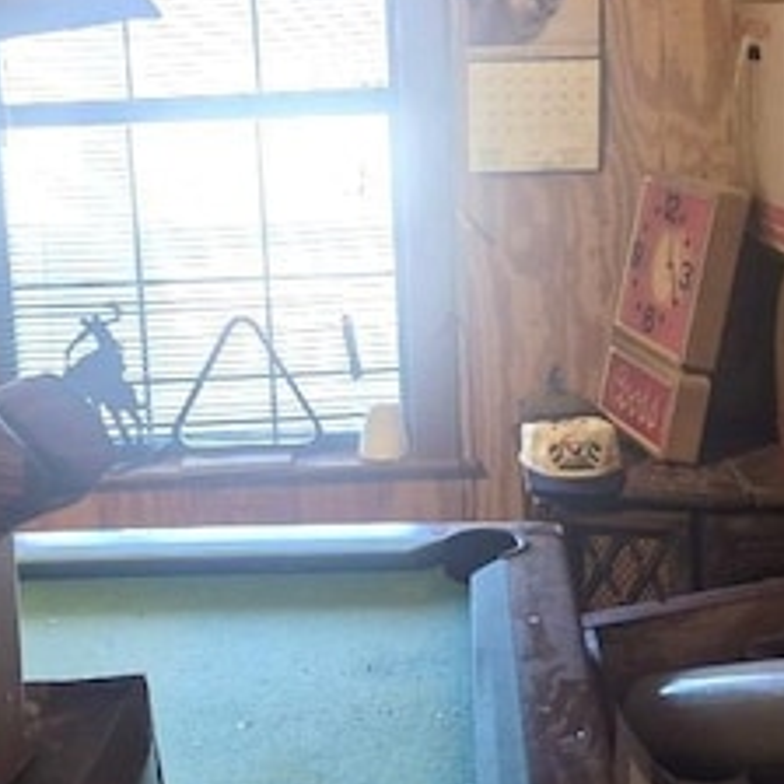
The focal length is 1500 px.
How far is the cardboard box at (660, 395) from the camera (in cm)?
268.8
